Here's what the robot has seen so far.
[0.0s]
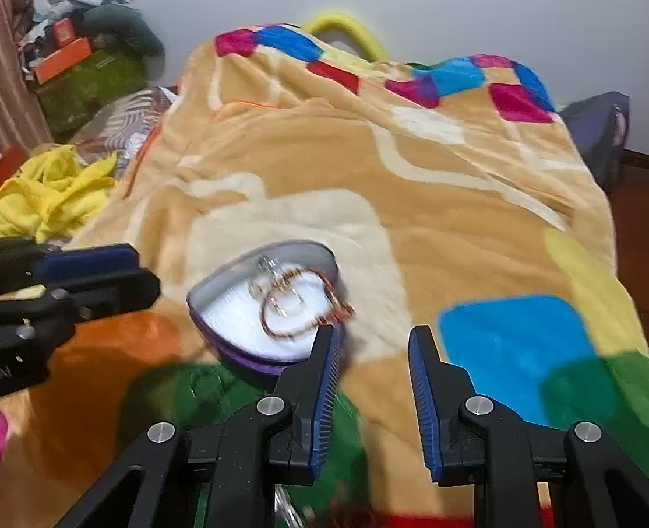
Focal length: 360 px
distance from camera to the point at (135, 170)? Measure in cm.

Roughly 56.7 cm

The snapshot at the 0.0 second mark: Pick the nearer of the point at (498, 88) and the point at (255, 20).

The point at (498, 88)

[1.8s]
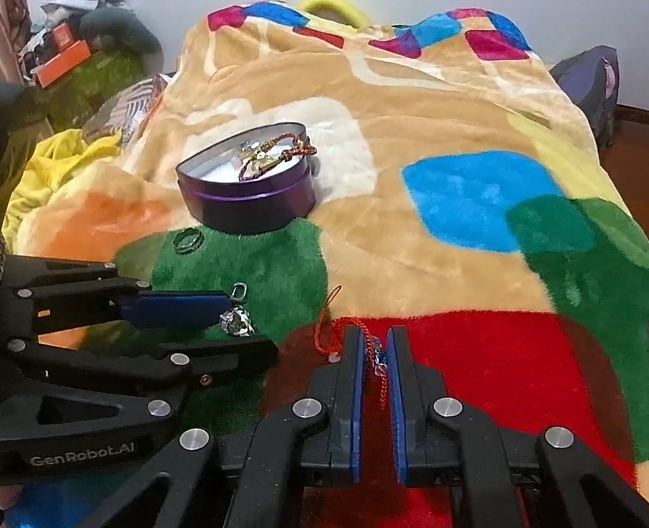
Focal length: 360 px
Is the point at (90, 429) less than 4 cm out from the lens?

Nope

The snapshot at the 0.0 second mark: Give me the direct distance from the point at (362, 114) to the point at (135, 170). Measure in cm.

Roughly 40.5 cm

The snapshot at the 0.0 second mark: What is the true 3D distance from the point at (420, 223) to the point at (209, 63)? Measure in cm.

Roughly 56.4 cm

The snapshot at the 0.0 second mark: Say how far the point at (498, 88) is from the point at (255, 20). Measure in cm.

Roughly 118.5 cm

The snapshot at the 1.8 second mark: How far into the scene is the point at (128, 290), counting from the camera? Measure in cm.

Roughly 15.2 cm

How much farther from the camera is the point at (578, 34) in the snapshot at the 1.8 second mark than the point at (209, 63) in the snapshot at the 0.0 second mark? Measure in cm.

37.9 cm

